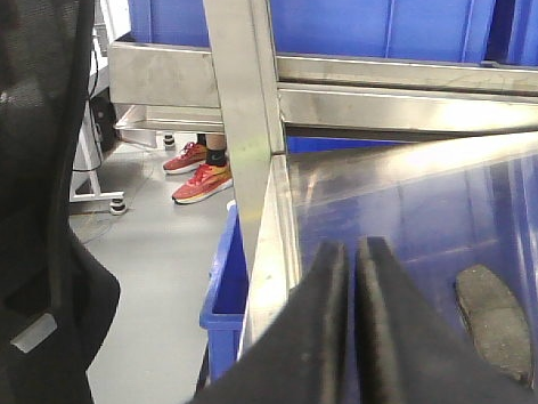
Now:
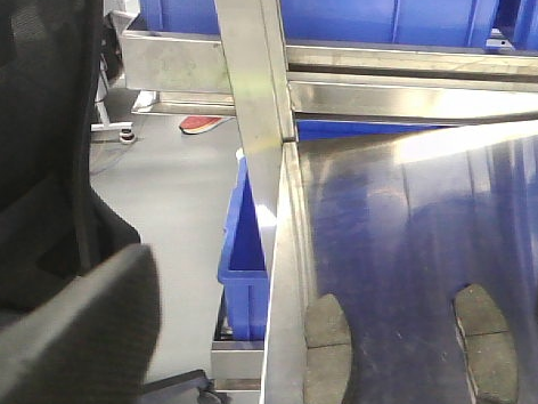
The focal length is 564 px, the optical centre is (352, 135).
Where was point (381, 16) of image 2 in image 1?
[373, 33]
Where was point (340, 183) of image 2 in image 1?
[330, 186]
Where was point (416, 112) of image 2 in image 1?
[410, 124]
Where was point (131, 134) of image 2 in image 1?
[122, 204]
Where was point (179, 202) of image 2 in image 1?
[167, 271]
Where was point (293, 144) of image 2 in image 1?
[282, 156]
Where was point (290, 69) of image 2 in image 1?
[280, 80]
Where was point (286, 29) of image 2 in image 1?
[277, 42]
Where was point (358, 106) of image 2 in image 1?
[350, 117]
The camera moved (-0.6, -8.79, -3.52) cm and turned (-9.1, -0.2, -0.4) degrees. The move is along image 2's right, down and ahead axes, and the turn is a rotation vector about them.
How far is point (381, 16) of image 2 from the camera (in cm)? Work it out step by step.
In image 1: (373, 33)
Lens distortion: small
Corrected for the turn = (373, 33) rotated by (9.1, 0.2, 0.4) degrees = (377, -63)
Parallax in y = -63 - 16 = -79 px
Pixels from centre = -63 - 135 = -198 px
Depth = (focal length × move down - pixels from centre × move ahead) / parallax = (564 × (-8.79) - (-198) × (-3.52)) / (-79) = (-4957.56 - 696.96) / (-79) = -5654.52 / (-79) = 71.6 cm
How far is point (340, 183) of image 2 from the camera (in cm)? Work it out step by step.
In image 1: (330, 186)
Lens distortion: small
Corrected for the turn = (330, 186) rotated by (9.1, 0.2, 0.4) degrees = (332, 96)
Parallax in y = 96 - 183 = -87 px
Pixels from centre = 96 - 135 = -39 px
Depth = (focal length × move down - pixels from centre × move ahead) / parallax = (564 × (-8.79) - (-39) × (-3.52)) / (-87) = (-4957.56 - 137.28) / (-87) = -5094.84 / (-87) = 58.6 cm
